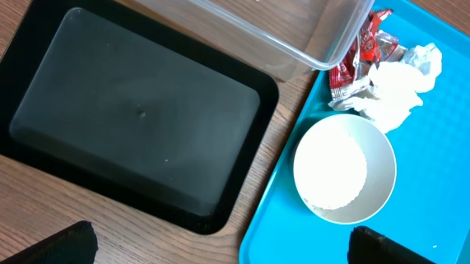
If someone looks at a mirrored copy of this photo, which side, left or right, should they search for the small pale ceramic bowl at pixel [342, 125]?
Left
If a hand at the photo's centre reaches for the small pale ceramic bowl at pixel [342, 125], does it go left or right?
Right
